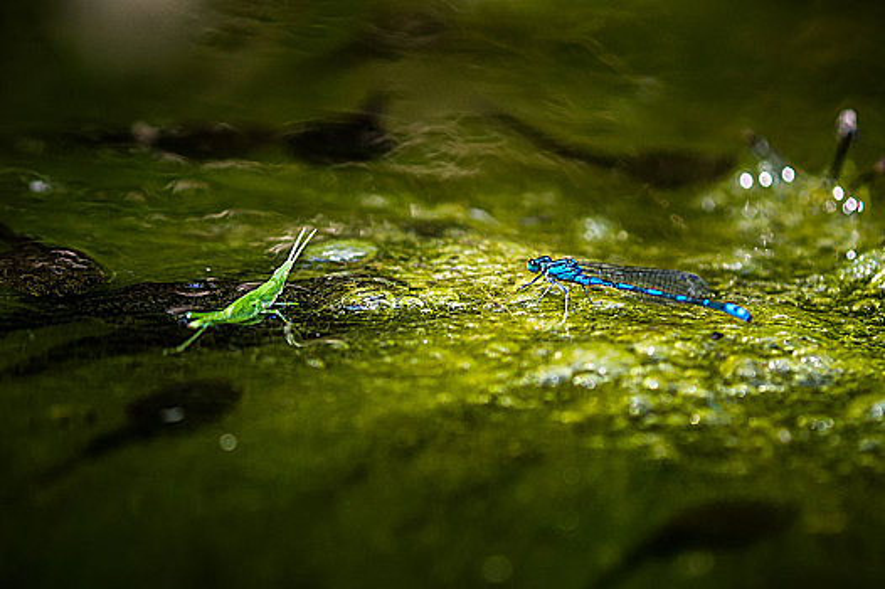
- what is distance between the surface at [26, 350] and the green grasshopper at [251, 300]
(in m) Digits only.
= 0.031
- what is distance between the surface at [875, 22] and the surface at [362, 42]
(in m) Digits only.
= 0.110
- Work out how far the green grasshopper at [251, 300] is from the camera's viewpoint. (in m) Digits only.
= 0.141
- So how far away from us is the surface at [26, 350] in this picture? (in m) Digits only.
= 0.131
